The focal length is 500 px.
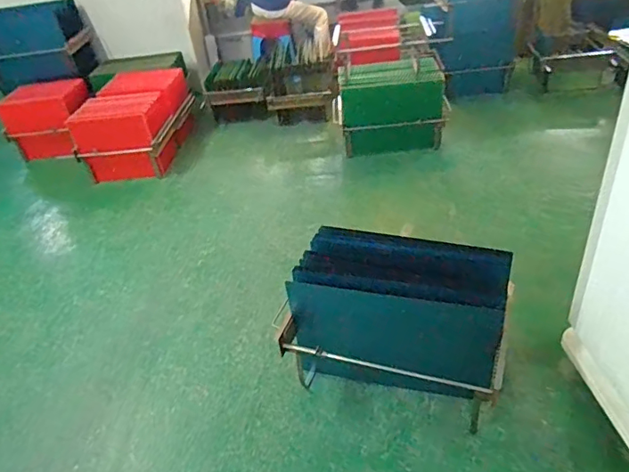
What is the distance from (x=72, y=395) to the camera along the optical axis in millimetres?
1865

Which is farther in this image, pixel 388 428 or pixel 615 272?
pixel 388 428

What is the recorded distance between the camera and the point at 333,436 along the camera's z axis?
1607 mm

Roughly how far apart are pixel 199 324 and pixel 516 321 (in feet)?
4.36

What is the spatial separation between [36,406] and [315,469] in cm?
108.5

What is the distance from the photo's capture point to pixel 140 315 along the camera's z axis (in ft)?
7.29

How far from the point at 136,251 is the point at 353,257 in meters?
1.46

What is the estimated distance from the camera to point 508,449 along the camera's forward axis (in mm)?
1532

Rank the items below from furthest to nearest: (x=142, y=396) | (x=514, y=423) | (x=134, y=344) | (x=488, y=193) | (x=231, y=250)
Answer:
1. (x=488, y=193)
2. (x=231, y=250)
3. (x=134, y=344)
4. (x=142, y=396)
5. (x=514, y=423)

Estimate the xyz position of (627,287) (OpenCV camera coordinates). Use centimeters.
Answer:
(84.0, 13.7, 134.4)

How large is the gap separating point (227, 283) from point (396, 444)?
1.10 meters

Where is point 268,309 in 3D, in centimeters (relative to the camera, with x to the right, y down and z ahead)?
(-19.7, 31.6, 215.1)

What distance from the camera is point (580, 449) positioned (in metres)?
1.58

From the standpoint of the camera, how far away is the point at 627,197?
50.08 inches

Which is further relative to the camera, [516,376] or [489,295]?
[516,376]

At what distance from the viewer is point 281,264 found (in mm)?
2373

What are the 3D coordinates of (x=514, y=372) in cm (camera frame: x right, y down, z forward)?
(75.7, 51.7, 189.5)

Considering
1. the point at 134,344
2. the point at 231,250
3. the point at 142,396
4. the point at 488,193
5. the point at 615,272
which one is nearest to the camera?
the point at 615,272

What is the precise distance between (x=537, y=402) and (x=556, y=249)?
789 millimetres

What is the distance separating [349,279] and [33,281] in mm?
1717

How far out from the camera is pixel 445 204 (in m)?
2.72

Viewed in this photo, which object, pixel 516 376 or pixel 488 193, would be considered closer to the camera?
pixel 516 376

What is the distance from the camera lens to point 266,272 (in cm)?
234.7
